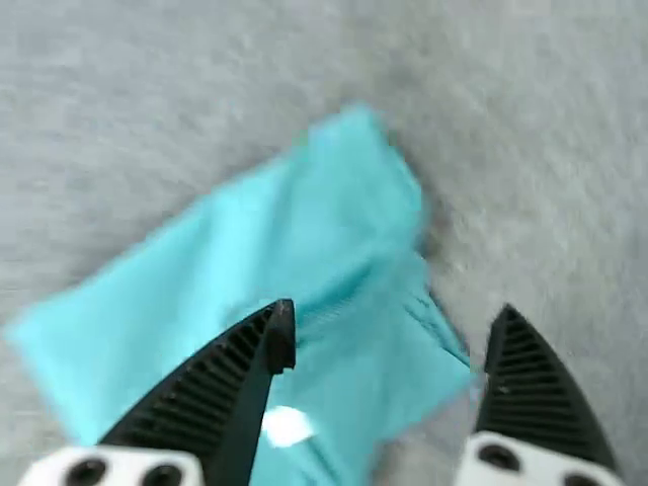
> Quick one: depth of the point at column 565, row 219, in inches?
8.5
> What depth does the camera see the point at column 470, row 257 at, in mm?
213
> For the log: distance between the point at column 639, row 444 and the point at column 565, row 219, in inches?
4.4
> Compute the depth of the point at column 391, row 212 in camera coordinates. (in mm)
209
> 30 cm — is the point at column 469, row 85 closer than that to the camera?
Yes
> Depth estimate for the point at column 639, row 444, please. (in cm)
21.5
